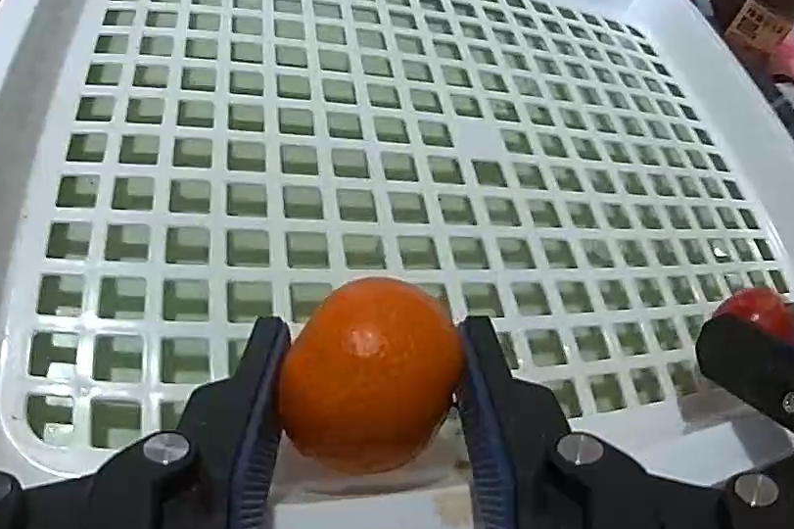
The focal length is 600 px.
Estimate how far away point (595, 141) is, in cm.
22.1
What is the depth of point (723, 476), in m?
0.111
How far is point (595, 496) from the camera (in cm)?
6.6
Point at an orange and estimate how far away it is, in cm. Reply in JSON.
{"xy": [370, 372], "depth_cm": 9.6}
